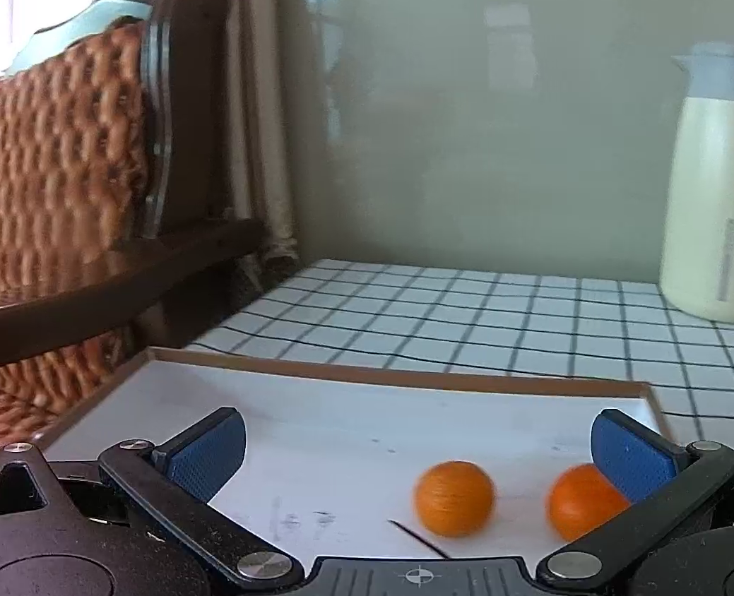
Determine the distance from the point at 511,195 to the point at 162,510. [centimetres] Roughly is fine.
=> ~59 cm
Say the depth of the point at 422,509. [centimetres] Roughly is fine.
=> 23 cm.
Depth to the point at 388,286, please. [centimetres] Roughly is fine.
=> Roughly 58 cm from the viewpoint.
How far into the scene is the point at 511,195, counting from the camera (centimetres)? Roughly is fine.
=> It's 61 cm away.
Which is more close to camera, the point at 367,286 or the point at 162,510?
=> Closer: the point at 162,510
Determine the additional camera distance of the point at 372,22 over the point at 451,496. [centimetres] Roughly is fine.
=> Looks like 37 cm.
